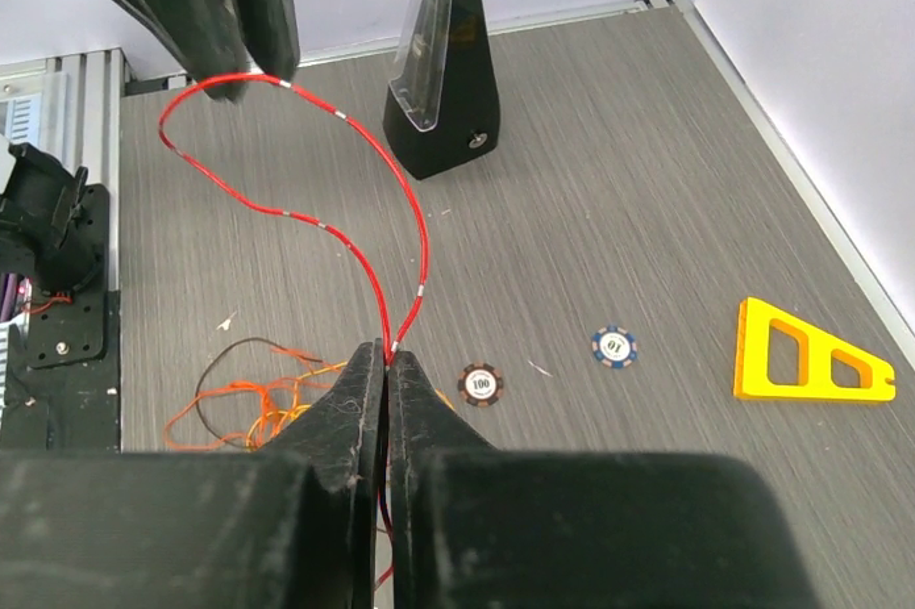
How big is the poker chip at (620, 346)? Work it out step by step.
True size ≈ 4.1 cm
Edges: (591, 346), (636, 346)
Apparent size = 636 - 591 = 45 px
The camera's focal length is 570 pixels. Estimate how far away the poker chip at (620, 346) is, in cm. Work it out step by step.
Depth = focal length * true size / apparent size = 570 * 4.1 / 45 = 51.9 cm
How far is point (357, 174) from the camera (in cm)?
61.4
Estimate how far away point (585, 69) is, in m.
0.678
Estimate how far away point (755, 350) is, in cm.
50.3
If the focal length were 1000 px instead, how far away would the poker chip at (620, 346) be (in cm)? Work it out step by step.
Depth = focal length * true size / apparent size = 1000 * 4.1 / 45 = 91.1 cm
